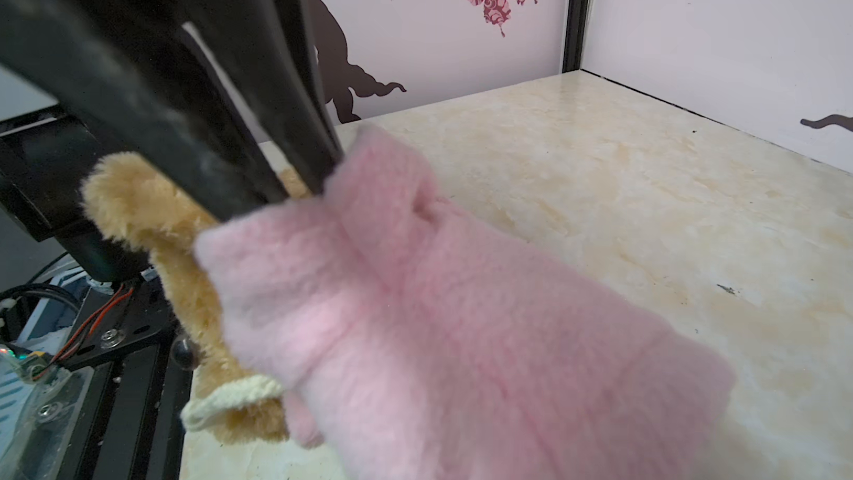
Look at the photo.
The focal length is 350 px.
1. What left-right and up-down translation of the end effector aligns it with the pink fabric at (511,403), leaving depth alone?
Adjust 6 millimeters to the right and 38 millimeters up.
